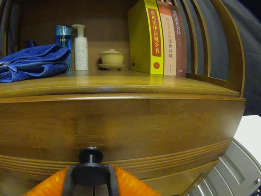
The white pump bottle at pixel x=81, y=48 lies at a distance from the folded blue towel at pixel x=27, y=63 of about 278 mm.
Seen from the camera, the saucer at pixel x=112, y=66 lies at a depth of 436 mm.
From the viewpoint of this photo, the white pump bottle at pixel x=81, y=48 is 438 mm away.
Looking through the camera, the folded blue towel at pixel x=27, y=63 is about 192 mm away.
